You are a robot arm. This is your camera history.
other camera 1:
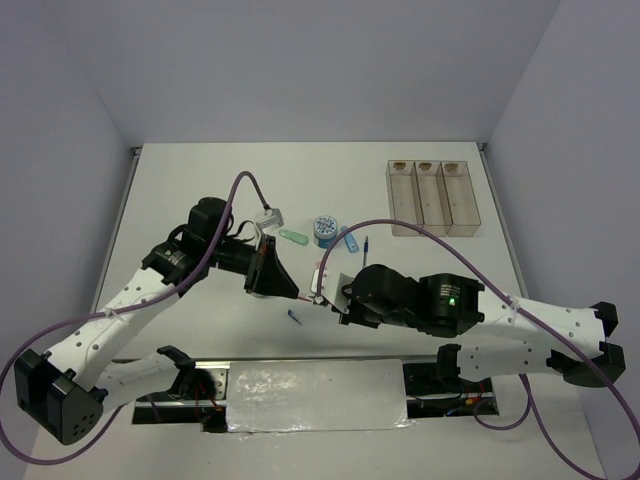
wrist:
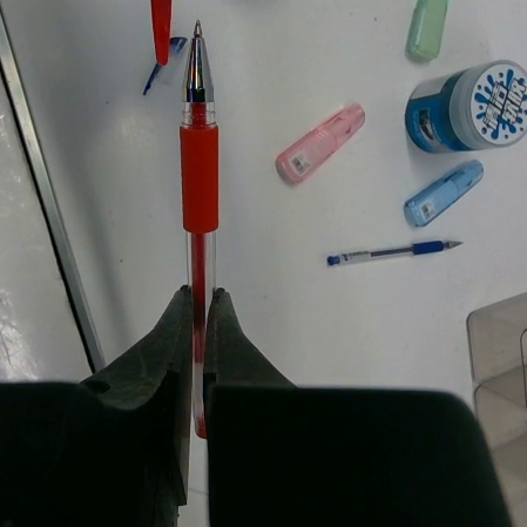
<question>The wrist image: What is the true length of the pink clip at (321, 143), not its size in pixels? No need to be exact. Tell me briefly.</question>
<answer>I'd guess 88 millimeters.</answer>
